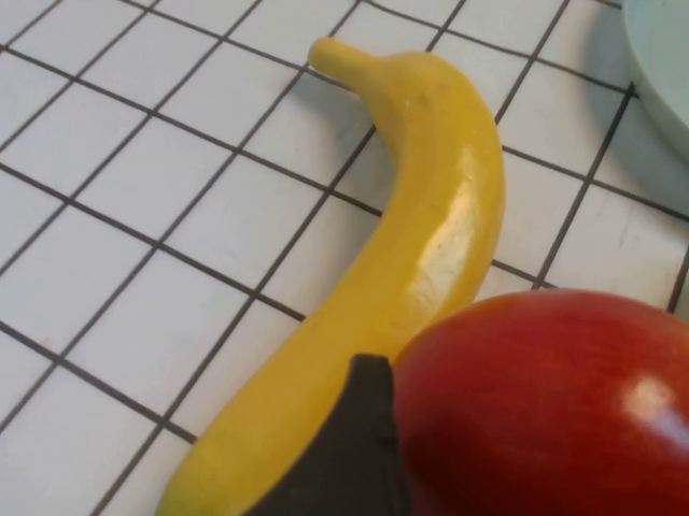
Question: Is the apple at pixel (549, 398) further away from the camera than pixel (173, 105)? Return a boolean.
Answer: false

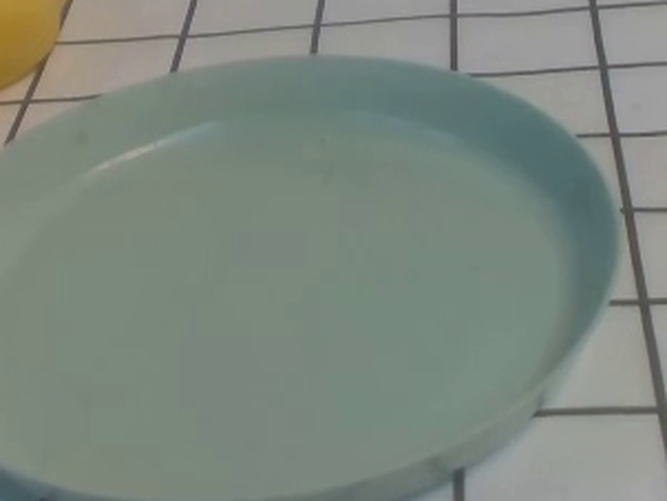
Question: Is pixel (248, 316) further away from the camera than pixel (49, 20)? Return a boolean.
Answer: false

